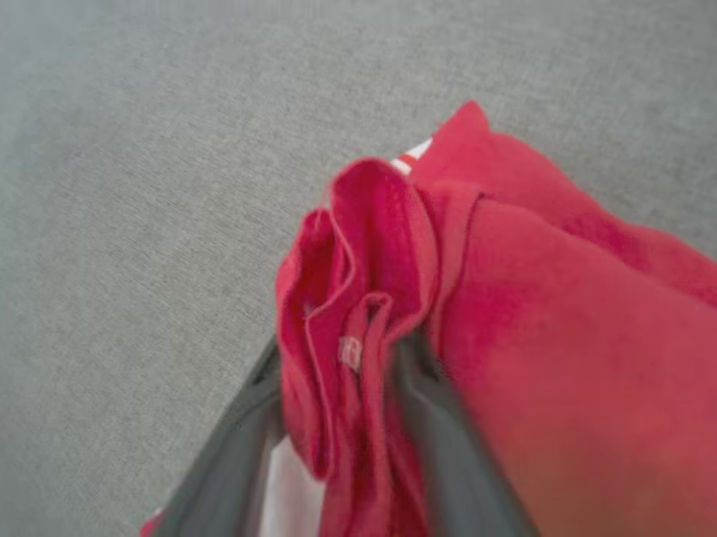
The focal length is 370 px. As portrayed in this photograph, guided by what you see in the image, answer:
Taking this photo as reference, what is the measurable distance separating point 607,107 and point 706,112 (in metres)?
0.029

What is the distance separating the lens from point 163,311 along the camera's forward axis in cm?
14.4

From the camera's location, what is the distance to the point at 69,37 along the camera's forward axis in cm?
22.9

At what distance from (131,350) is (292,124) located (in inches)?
4.53

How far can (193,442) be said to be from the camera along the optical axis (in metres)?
0.129

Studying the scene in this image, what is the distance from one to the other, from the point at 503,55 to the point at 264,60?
104mm

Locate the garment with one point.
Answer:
[569, 335]

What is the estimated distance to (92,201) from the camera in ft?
0.566

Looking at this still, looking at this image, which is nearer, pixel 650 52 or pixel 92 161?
pixel 650 52

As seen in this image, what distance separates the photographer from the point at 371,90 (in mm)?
149

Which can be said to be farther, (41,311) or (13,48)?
(13,48)

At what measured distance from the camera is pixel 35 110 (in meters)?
0.212

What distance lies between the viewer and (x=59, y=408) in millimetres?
152

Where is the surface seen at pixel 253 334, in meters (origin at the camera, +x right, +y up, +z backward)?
(-0.038, -0.024, -0.131)

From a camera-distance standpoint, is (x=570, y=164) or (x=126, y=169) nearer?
(x=570, y=164)

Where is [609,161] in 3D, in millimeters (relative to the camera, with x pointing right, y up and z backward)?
(79, 34, -119)

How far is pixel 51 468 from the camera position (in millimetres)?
149

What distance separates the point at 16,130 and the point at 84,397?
0.603 ft
